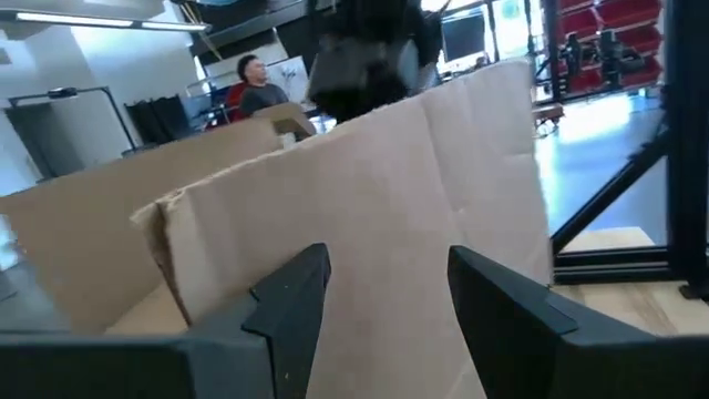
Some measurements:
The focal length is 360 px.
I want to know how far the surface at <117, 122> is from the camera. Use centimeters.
The camera is 400.0 cm from the surface at <117, 122>.
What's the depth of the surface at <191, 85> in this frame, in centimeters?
The depth is 439.6 cm.
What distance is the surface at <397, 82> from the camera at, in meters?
I'd estimate 0.239 m.
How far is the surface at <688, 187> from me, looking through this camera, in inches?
The depth is 18.5 in.
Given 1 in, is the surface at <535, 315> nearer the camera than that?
no
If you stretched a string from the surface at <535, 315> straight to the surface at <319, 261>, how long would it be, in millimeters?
Straight line: 51 mm.
